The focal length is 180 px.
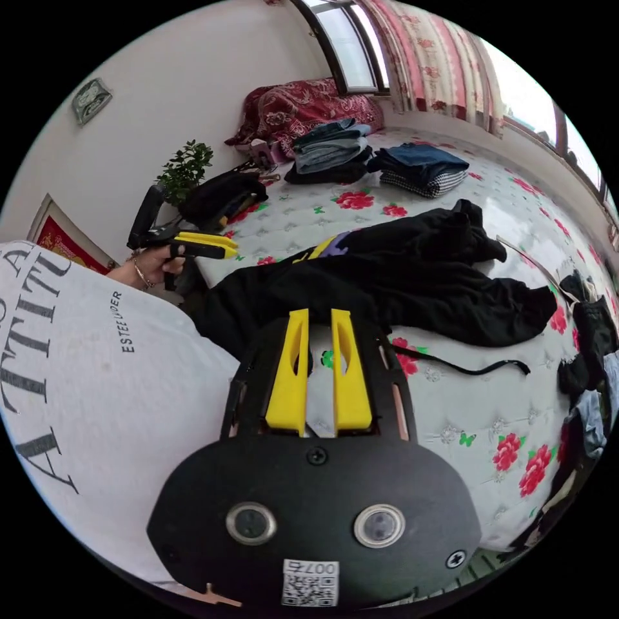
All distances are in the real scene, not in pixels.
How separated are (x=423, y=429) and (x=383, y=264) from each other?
38.8 centimetres

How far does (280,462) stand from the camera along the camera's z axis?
0.043 m

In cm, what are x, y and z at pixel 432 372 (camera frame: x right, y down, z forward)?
(26.7, 12.1, 31.9)

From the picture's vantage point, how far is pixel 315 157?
2.344ft

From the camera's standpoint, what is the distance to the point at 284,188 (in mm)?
932

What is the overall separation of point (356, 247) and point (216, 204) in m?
0.784

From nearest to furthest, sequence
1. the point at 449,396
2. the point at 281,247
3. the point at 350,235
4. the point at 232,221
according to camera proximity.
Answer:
1. the point at 449,396
2. the point at 350,235
3. the point at 281,247
4. the point at 232,221

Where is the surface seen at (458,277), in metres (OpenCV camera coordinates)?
(0.383, -0.095, 0.357)

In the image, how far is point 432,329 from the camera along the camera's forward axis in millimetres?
353

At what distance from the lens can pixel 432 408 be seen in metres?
0.285

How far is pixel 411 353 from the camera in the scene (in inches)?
13.84

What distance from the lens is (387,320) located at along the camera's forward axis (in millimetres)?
391

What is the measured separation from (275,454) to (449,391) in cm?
41.0

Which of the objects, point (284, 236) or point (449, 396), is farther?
point (284, 236)

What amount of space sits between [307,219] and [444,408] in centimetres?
78.2

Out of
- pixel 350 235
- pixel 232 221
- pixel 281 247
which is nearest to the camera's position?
pixel 350 235

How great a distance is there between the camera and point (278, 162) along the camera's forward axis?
1.201 m

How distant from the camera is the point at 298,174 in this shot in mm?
833

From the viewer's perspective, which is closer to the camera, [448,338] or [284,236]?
[448,338]

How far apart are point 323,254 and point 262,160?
4.835ft

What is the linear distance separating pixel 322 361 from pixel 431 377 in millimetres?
244

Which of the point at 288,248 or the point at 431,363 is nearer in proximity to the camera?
the point at 431,363

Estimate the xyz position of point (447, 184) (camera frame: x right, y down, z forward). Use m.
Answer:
(0.615, -0.573, 0.523)
